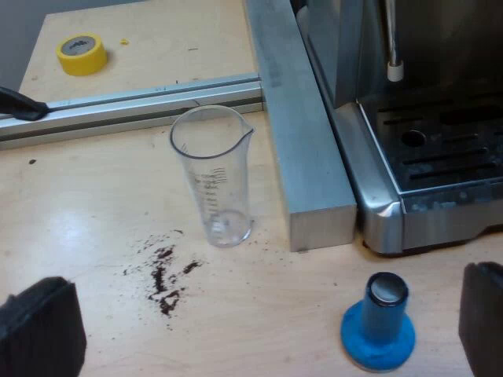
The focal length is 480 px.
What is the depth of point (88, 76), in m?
0.58
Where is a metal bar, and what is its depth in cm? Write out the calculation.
Position in the image: (306, 157)
Edges: (270, 126), (327, 116)
Size in pixels = √((327 - 270)² + (126 - 116)²) = 58 px
Actual size ≈ 5.0 cm
Depth = focal length · actual size / size in pixels = 480 · 5.0 / 58 = 41.4 cm
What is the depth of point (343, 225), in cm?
37.2
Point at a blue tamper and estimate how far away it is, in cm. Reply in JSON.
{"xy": [377, 322], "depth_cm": 29.6}
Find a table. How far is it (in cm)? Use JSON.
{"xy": [78, 220], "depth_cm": 43.5}
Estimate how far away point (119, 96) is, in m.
0.50
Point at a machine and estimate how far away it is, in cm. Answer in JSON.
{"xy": [427, 157], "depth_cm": 37.1}
